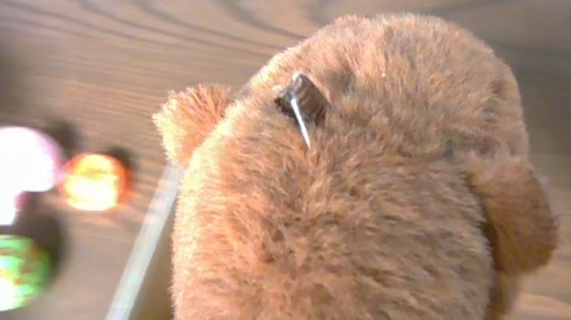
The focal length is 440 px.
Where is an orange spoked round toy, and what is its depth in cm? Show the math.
Pixel: (95, 182)
Edge pixels: (64, 182), (127, 182)
Size in pixels = 127 - 64 = 63 px
Real size ≈ 5.7 cm
Distance from the camera = focal length · real size / size in pixels = 440 · 5.7 / 63 = 39.8 cm
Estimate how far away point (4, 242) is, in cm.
38.4
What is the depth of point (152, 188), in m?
0.417
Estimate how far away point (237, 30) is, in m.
0.434
